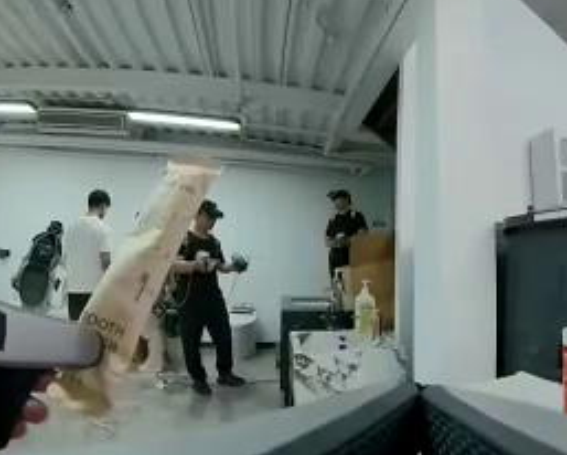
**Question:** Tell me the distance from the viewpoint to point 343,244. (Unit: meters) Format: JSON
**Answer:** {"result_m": 3.76}

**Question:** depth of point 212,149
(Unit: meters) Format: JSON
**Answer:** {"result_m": 4.43}

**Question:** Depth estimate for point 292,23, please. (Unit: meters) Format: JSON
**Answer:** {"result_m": 2.35}

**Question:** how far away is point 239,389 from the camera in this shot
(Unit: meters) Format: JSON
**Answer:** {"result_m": 3.02}

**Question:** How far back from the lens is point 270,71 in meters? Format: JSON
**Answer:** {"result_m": 3.10}

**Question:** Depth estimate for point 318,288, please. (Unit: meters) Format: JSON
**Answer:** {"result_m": 4.35}

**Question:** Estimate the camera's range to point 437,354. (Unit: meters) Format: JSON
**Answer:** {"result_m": 0.99}

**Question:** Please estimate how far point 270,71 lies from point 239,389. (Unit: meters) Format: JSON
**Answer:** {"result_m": 2.88}

